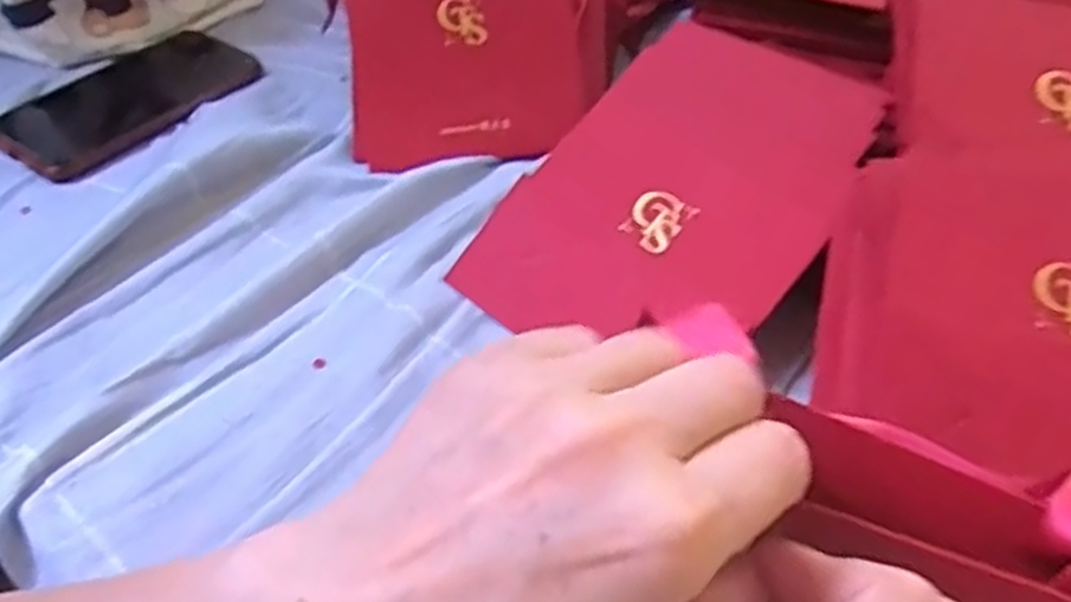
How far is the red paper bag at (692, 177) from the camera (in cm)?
46.5
